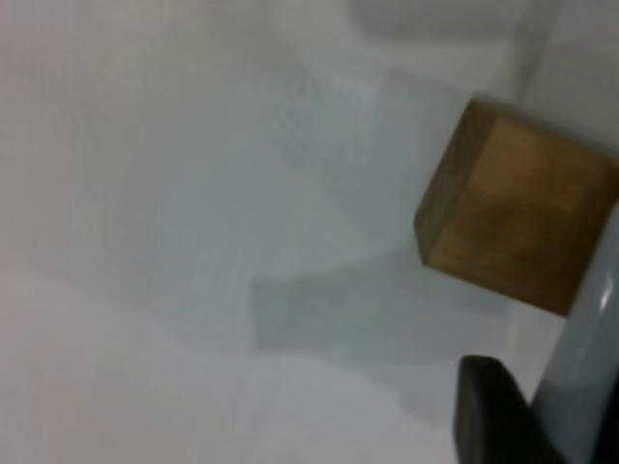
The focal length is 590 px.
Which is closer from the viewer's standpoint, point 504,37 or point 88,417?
point 504,37

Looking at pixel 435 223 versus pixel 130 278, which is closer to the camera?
pixel 435 223

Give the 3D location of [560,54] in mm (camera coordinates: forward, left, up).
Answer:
(119, -51, 37)

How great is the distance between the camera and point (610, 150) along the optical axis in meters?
0.124

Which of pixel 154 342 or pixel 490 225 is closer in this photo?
pixel 490 225

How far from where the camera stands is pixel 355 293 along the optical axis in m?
0.139

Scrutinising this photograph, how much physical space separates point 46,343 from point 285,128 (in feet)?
0.264

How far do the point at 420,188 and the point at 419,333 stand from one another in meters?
0.036

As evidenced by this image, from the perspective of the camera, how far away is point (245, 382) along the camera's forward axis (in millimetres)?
148

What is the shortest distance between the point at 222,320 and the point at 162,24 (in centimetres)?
6.8

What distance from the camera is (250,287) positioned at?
0.140 meters

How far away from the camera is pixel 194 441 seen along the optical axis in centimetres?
15.4

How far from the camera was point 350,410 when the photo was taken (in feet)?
0.486

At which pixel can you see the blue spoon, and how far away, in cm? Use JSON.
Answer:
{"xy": [591, 387], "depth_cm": 10.0}

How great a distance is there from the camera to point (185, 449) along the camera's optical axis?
0.155 metres

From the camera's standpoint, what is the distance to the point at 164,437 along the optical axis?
15.5cm

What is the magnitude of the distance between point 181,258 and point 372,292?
4.6cm

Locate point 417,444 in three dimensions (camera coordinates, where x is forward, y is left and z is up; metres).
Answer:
(0.151, -0.029, -0.053)
